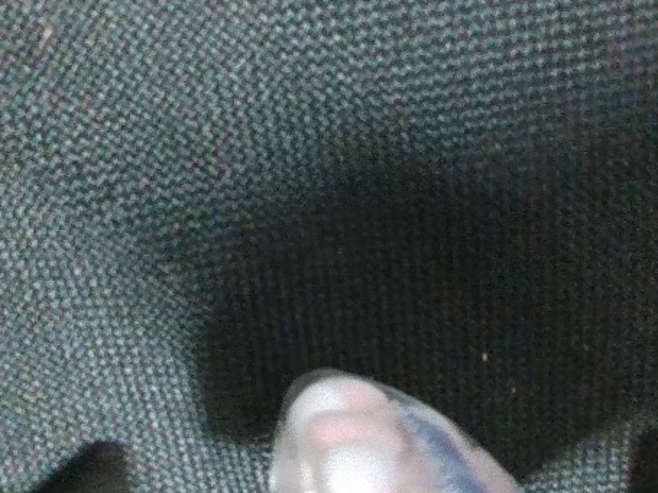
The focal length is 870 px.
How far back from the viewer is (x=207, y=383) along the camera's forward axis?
12.4 centimetres

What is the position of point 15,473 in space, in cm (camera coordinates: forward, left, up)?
(12.9, 4.5, -3.3)

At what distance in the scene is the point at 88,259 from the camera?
12.0 cm

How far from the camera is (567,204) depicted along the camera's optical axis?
0.115 m

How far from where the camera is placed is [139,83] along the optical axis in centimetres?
11.2

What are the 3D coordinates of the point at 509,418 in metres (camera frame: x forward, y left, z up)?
(0.125, -0.026, -0.025)

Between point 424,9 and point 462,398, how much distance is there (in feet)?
0.175

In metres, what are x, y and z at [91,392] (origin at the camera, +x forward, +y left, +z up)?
(0.125, 0.033, -0.021)

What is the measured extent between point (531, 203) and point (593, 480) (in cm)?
4.0

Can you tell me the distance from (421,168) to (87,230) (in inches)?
1.78

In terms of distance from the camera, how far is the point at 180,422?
0.126 meters

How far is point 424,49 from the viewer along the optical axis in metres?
0.110

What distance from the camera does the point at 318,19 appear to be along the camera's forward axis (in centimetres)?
10.9

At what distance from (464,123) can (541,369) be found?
3.7 centimetres

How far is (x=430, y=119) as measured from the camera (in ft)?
0.371

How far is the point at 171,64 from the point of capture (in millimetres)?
111

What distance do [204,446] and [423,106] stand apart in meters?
0.057

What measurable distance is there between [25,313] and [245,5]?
0.168 feet
